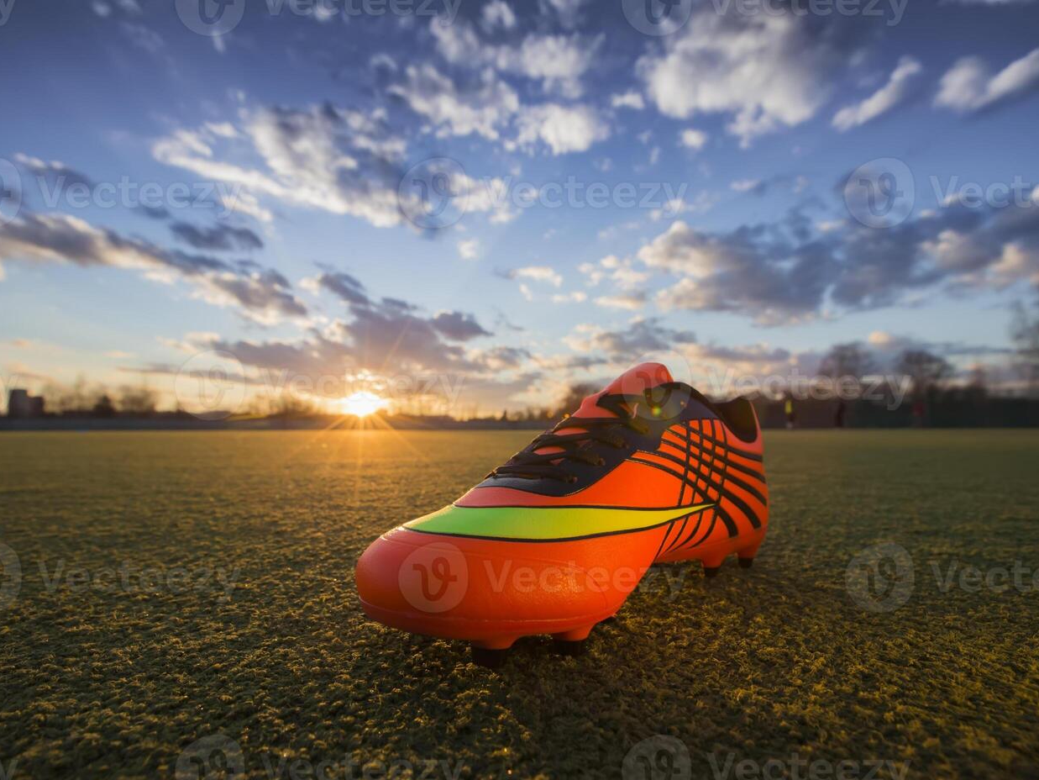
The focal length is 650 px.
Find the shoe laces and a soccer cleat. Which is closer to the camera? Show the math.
Shoe laces: at (577, 441), depth ≈ 35.1 cm
Soccer cleat: at (577, 519), depth ≈ 30.2 cm
Comparison: 30.2 < 35.1
Answer: soccer cleat
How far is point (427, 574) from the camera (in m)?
0.268
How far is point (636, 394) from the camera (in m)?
0.378
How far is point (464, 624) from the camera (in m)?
0.260
